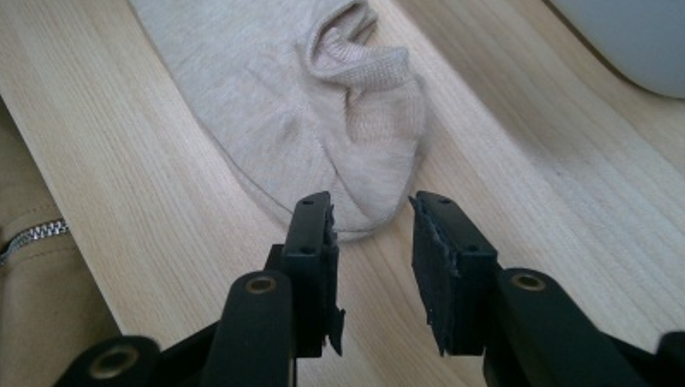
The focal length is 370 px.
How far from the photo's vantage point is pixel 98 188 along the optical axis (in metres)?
0.165

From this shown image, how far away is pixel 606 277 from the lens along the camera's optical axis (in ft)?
0.437

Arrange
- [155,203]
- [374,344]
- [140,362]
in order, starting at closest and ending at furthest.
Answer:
1. [140,362]
2. [374,344]
3. [155,203]

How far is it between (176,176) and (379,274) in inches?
3.79

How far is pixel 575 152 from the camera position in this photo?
141 millimetres

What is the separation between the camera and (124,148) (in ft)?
0.546

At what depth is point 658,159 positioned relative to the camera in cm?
13.7

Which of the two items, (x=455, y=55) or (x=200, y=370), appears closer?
(x=200, y=370)

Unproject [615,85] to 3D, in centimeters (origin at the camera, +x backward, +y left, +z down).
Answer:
(-14.3, -10.5, -4.2)

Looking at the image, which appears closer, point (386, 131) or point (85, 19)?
point (386, 131)

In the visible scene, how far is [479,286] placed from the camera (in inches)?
2.86

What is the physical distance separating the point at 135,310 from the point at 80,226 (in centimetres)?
4.6

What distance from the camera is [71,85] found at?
0.175m

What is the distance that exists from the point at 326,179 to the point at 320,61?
0.046 m

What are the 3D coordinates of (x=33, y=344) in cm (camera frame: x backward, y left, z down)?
(-15.8, 13.3, 6.5)

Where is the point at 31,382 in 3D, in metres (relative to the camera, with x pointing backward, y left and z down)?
(-0.154, 0.130, 0.079)

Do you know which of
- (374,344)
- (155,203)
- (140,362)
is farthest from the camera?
(155,203)

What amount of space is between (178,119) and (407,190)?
4.15 inches

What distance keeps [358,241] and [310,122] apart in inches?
2.03

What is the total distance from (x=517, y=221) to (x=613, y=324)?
4.8cm

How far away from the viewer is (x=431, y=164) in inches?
5.82

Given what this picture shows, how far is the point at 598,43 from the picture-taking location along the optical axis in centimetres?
13.9
